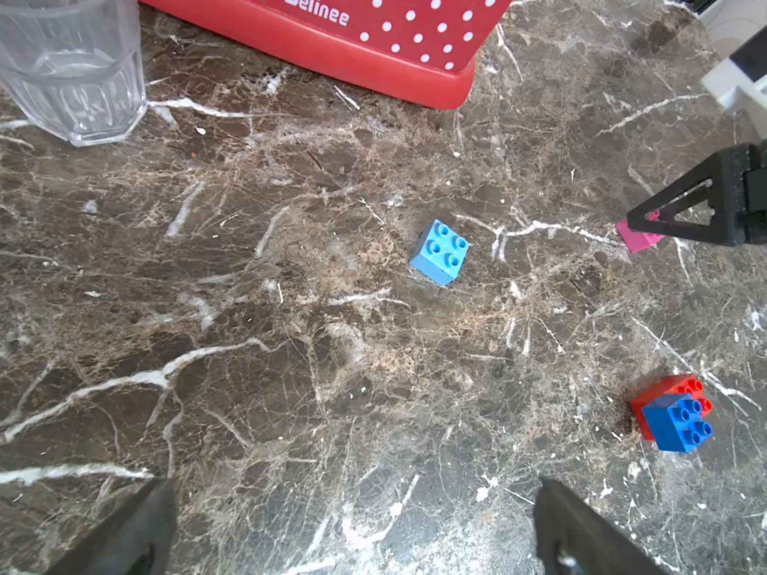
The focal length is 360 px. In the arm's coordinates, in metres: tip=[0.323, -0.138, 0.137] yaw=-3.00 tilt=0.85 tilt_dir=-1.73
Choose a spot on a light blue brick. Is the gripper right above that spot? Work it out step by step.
Light blue brick: at (441, 253)
Going straight down, the gripper lands at: (286, 460)
Gap right in the image ≈ 0.101 m
Gap up in the image ≈ 0.128 m
Image right, in the arm's axes = (cos(yaw), sin(yaw)) = (cos(-3.00), sin(-3.00)) = (-0.990, -0.141)
Image up, in the arm's axes = (-sin(yaw), cos(yaw)) = (0.141, -0.990)
Move = gap right · image right + gap up · image up = 0.101 · (-0.990, -0.141) + 0.128 · (0.141, -0.990) = (-0.082, -0.141) m
Goal = tip + move = (0.323, -0.138) + (-0.082, -0.141) = (0.241, -0.279) m
Length of the move = √((-0.082)² + (-0.141)²) = 0.163 m
Lined up (within 0.02 m)? 0.163 ≥ 0.02, so no
